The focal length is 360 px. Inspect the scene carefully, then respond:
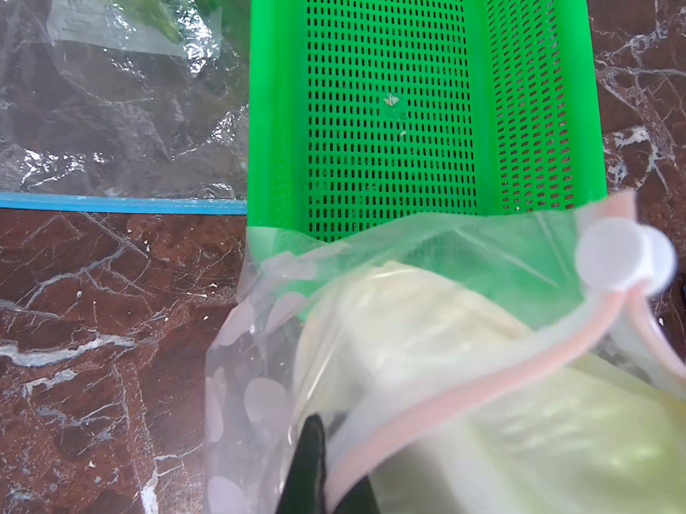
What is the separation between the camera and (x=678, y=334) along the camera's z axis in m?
0.410

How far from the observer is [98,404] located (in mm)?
280

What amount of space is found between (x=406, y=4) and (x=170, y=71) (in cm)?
24.3

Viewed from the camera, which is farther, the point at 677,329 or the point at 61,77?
the point at 677,329

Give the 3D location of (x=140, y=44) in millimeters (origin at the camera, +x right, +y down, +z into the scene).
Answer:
(-179, -176, 300)

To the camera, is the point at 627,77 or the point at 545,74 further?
the point at 627,77

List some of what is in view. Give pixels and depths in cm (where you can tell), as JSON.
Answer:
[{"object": "green basket", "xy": [264, 78], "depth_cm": 22.5}, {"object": "table", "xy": [41, 301], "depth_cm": 27.4}, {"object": "clear bag", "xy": [264, 356]}]

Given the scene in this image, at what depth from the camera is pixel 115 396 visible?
282 millimetres

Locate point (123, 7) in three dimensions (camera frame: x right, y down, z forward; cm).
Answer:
(-16.1, -17.2, 24.7)

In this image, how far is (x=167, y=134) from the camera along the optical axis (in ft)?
0.982

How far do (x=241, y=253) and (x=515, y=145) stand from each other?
27.1 cm

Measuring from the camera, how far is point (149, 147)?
296mm

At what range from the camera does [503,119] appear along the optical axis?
352 mm

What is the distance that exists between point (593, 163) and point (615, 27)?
0.279 metres

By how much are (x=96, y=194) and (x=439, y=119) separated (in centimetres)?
31.9

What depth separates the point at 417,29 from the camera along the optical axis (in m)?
0.359

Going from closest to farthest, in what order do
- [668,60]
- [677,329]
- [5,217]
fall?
[5,217] → [677,329] → [668,60]

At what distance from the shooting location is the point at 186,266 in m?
0.300
